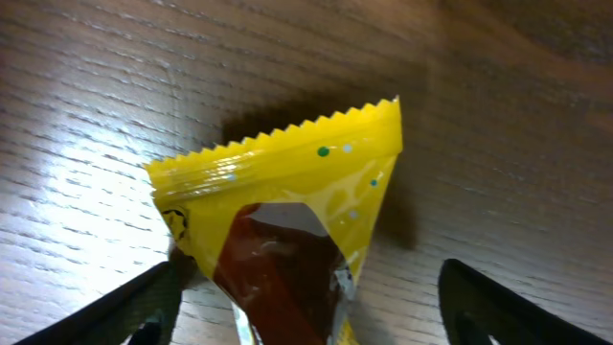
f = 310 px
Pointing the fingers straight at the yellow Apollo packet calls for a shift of 0.7 cm to the left and 3.9 cm up.
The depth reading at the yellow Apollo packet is 6.5 cm.
